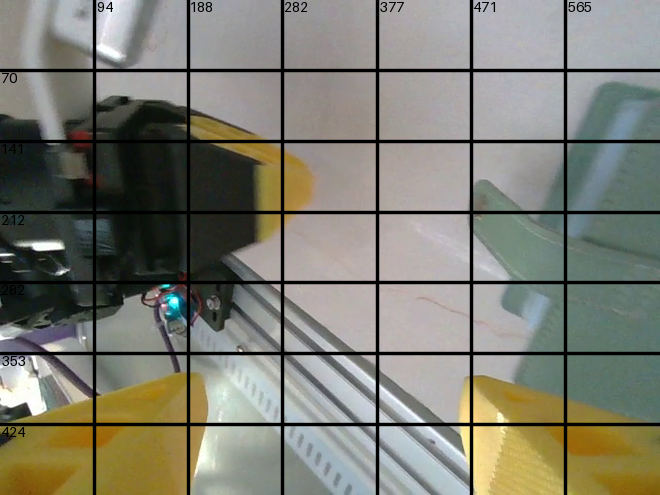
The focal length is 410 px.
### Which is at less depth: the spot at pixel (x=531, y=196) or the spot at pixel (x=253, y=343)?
The spot at pixel (x=531, y=196)

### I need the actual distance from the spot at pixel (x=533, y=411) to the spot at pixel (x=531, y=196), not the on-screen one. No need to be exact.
132 millimeters

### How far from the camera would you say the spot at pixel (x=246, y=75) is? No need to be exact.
296 millimeters

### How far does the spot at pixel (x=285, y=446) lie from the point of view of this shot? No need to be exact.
366 millimeters

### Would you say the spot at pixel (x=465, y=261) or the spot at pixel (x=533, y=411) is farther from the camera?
The spot at pixel (x=465, y=261)

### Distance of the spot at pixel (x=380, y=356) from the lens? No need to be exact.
265 millimeters

